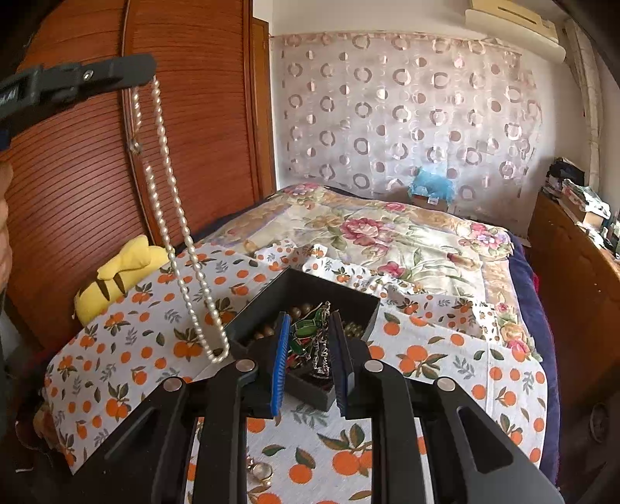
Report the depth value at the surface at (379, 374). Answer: Somewhere near 2.9 inches.
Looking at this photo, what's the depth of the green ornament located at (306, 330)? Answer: Somewhere near 10.6 inches.
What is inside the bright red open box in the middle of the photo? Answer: The box is black; it holds beads and jewelry.
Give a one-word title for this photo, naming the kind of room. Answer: Bedroom
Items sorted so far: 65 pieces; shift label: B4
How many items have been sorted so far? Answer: 65 pieces have been sorted so far.
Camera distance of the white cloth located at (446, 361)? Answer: About 9.4 inches from the camera.
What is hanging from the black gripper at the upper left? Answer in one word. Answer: Necklace
